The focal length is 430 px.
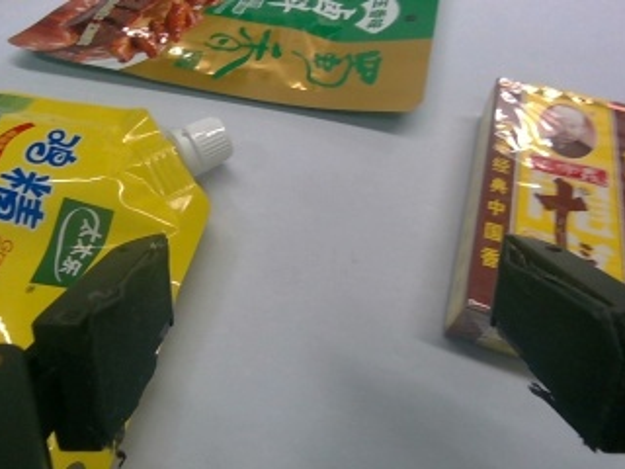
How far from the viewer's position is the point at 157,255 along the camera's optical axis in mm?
87

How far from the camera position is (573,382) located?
0.07 metres

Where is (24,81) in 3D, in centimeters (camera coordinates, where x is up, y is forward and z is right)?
(8.5, 22.7, -15.9)

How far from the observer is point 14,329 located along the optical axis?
0.13m

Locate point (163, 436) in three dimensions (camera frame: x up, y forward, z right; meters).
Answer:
(-0.063, 0.130, -0.046)

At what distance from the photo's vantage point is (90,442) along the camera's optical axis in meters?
0.07

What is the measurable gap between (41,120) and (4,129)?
1.5 centimetres

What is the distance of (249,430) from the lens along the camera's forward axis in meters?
0.13

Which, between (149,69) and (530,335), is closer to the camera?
(530,335)

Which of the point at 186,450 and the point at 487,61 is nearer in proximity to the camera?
the point at 186,450

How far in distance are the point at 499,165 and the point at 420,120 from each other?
6.0 cm

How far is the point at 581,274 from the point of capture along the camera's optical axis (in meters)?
0.08

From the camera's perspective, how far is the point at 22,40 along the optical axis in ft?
0.76

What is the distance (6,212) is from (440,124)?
7.47 inches

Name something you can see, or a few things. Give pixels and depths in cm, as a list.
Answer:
- small red-and-gold box (567, 194): 15.6 cm
- red-and-green snack pouch (274, 47): 23.1 cm

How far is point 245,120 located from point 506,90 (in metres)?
0.12

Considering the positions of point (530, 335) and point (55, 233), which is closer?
point (530, 335)

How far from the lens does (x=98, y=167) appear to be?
0.16 m
